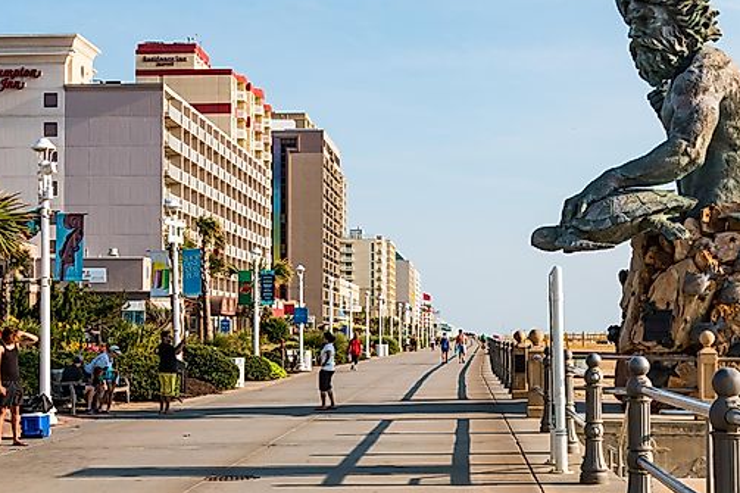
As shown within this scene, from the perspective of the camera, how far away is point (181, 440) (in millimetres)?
19585

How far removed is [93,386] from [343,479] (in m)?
12.9

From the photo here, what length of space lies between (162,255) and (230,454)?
34946 millimetres

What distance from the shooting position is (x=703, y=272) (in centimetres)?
2370

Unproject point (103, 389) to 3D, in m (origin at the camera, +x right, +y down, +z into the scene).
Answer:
(-5.47, 2.93, 26.42)

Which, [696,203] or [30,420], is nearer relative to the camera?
[30,420]

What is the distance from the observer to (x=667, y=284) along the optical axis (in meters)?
24.6

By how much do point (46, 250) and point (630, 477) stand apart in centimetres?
1483

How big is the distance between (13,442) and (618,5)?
47.4 ft

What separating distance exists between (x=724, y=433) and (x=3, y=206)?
15962 millimetres

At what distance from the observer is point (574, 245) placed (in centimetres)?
2509

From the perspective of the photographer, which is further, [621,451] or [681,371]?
[681,371]

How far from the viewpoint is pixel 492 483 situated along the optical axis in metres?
13.7

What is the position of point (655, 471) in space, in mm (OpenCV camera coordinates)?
(1927, 1521, 8754)

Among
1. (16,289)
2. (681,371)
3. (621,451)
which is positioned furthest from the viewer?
(16,289)

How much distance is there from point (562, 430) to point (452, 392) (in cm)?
2165

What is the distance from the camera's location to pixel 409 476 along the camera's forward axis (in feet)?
47.1

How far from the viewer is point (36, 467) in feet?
52.1

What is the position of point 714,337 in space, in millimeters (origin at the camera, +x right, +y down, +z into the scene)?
(5936, 1576, 22442)

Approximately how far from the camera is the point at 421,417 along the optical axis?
25.2 meters

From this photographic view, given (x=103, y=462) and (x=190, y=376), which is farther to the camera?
(x=190, y=376)

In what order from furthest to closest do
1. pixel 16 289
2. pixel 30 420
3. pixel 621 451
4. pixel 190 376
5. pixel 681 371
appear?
pixel 16 289 → pixel 190 376 → pixel 681 371 → pixel 30 420 → pixel 621 451

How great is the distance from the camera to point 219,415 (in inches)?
1009
